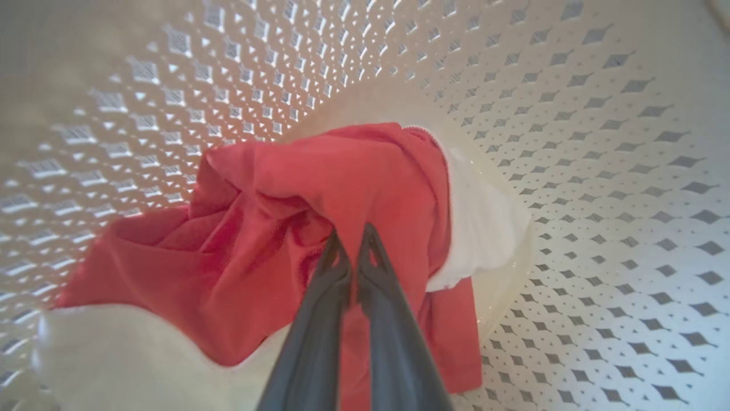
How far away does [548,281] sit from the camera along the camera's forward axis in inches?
6.61

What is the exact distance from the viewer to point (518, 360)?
0.162m

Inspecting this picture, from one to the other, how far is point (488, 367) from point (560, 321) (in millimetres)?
52

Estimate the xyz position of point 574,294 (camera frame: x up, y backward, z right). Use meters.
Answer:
(-0.055, -0.153, 0.118)

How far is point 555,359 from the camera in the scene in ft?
0.486

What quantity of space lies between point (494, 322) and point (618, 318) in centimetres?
7.2

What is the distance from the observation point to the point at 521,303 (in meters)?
0.179

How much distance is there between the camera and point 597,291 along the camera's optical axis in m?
0.141

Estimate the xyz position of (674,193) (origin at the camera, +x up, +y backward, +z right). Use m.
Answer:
(0.001, -0.103, 0.122)

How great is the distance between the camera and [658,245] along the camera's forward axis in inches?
4.39

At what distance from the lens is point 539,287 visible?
17.2 cm

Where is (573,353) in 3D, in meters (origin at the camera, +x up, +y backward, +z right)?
(-0.083, -0.143, 0.112)

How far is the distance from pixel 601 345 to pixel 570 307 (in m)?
0.023

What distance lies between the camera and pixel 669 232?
10.6cm

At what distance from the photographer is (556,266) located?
16.6 centimetres
